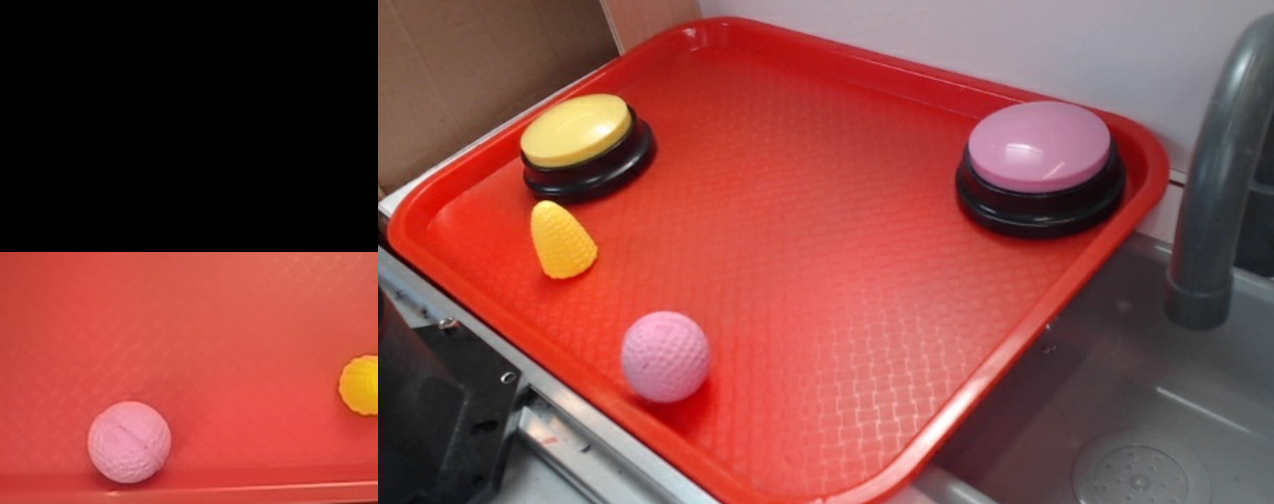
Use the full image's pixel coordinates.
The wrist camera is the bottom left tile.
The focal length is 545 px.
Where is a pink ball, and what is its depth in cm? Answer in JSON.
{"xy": [128, 442], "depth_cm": 26.3}
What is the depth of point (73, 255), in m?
0.298
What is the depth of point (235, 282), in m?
0.298
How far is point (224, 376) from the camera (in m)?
0.295
